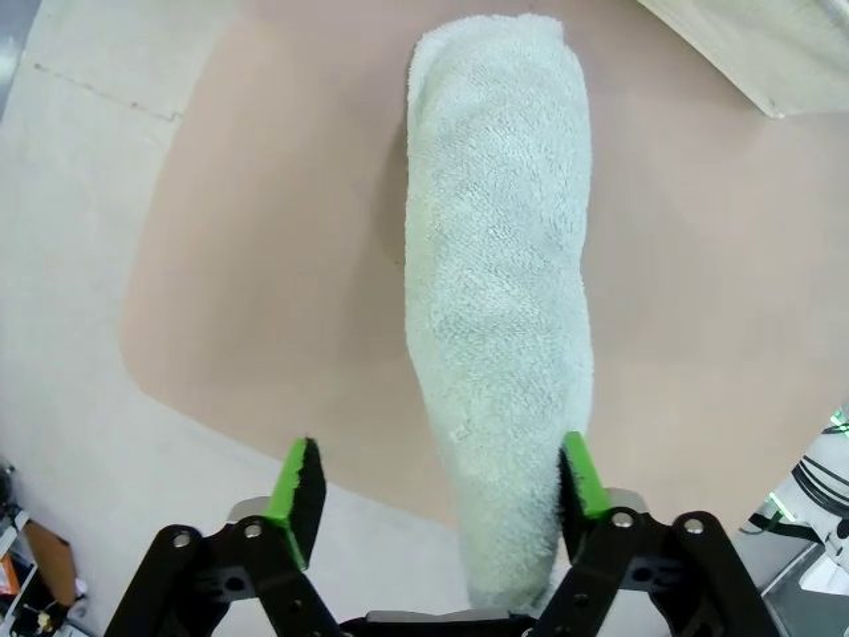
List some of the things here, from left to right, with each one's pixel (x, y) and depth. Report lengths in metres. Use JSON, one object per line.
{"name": "brown cardboard box", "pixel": [264, 307], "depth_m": 0.286}
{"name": "light green towel", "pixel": [498, 321], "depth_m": 0.147}

